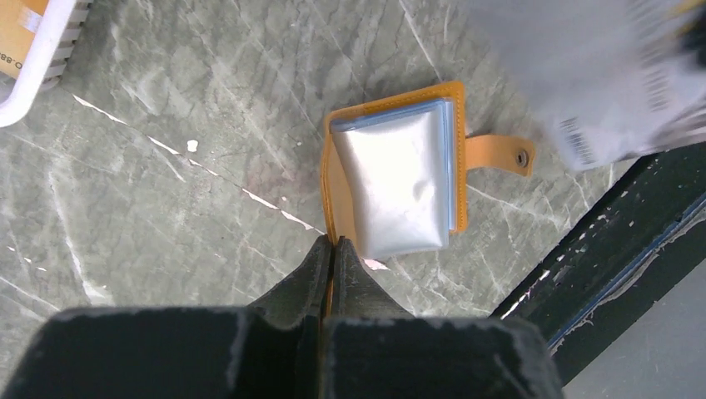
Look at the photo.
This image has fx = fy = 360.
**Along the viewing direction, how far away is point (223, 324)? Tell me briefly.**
About 33 mm.

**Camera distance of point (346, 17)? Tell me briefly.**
Estimated at 191 mm.

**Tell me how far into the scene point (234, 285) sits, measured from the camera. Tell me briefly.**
Around 246 mm.

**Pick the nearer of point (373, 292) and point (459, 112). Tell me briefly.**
The nearer one is point (373, 292).

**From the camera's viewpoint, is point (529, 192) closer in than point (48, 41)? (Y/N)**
N

